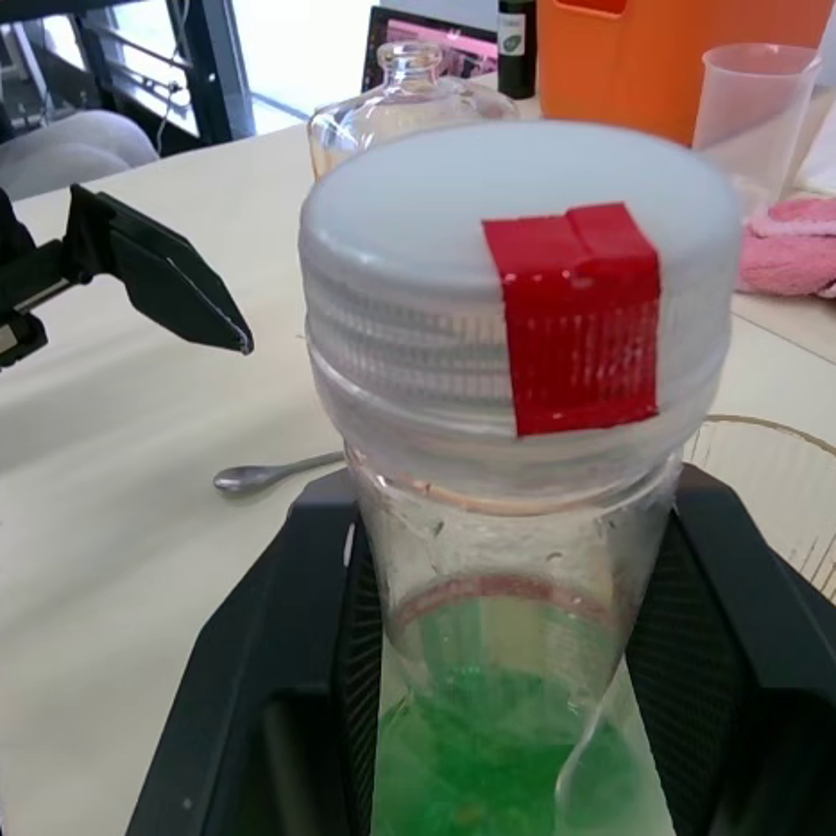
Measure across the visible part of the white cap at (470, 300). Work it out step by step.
Actual size ≈ 3.5 cm
Edges: (308, 305), (729, 293)
Apparent size = √((729 - 308)² + (305 - 293)²) = 421 px
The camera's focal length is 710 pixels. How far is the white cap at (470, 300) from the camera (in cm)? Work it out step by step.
Distance = focal length · actual size / apparent size = 710 · 3.5 / 421 = 5.9 cm
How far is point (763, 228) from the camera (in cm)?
41.2
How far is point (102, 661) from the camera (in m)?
0.241
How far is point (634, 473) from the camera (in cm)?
6.1
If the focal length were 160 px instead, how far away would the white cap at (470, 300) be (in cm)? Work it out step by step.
Distance = focal length · actual size / apparent size = 160 · 3.5 / 421 = 1.3 cm
